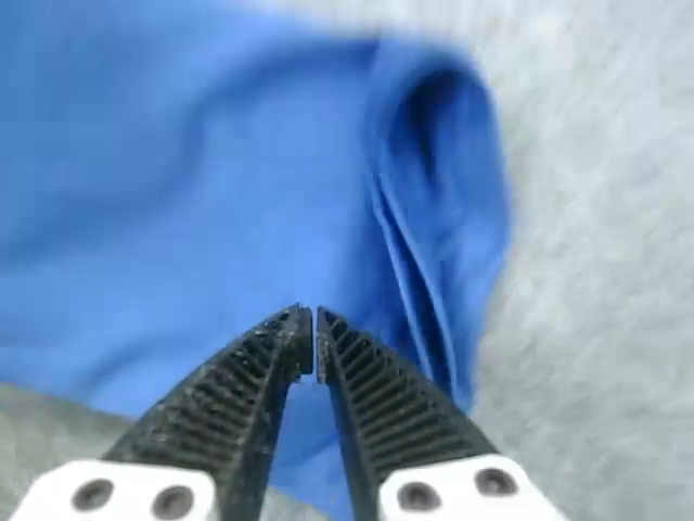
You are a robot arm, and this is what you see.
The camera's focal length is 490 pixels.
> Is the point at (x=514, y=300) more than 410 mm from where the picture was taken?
No.
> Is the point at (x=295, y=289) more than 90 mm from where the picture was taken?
Yes.
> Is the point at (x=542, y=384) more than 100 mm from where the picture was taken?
Yes.
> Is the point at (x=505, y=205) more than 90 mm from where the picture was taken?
Yes.
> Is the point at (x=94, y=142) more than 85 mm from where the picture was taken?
Yes.
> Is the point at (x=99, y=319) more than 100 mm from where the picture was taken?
Yes.
